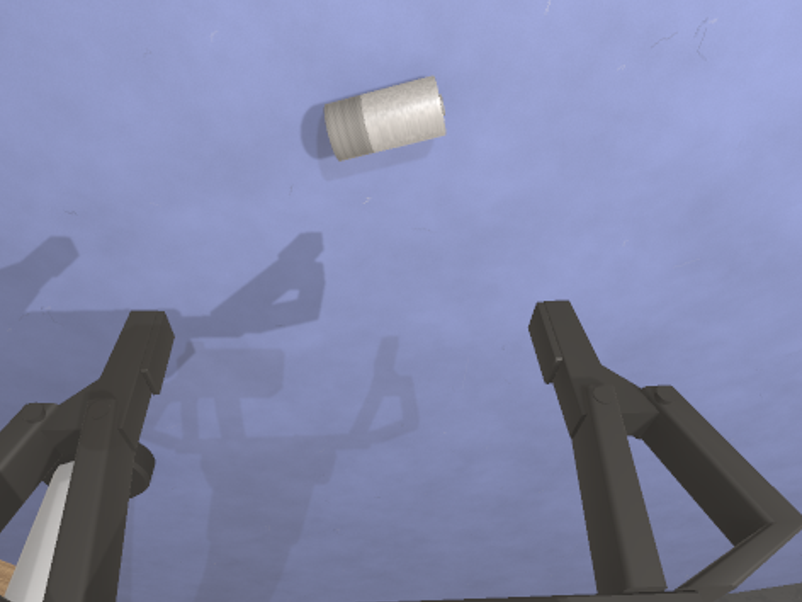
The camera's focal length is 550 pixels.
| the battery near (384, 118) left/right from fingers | Right: 16 millimetres. |
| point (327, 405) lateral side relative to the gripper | Left. |
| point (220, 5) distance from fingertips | 151 millimetres. |
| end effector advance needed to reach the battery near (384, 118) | 110 millimetres. |
